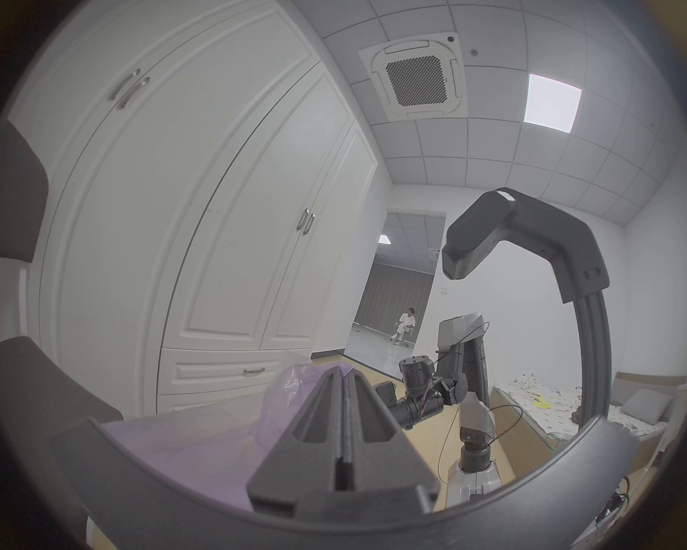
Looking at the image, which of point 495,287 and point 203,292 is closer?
point 203,292

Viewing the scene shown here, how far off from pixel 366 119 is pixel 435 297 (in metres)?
2.395

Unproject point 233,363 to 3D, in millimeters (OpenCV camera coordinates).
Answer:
(-437, 347, 628)

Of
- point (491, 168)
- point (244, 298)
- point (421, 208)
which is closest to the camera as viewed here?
point (244, 298)

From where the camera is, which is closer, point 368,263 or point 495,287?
point 495,287

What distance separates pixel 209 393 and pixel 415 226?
4247mm

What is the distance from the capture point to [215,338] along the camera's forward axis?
558 mm

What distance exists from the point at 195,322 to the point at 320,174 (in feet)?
2.597

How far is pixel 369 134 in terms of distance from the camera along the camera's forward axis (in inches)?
79.09

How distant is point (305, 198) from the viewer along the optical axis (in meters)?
0.772

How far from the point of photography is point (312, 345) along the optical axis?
1.055m

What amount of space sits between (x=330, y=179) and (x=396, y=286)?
498.9 cm

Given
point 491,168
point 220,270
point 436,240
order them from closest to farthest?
point 220,270
point 491,168
point 436,240

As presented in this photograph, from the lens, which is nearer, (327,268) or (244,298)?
(244,298)

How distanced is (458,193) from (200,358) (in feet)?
10.393

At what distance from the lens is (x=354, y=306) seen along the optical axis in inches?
104.66

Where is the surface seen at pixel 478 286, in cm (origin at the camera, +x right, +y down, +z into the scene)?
(165.1, 12.6, 196.6)

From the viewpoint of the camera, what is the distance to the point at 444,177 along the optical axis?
2270 millimetres

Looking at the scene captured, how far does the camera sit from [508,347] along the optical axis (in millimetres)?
1637

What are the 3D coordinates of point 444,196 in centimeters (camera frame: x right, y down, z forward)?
(147.9, -116.7, 239.4)

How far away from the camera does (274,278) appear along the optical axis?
0.737m

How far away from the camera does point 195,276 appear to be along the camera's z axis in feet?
1.543

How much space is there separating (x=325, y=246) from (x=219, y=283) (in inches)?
21.92
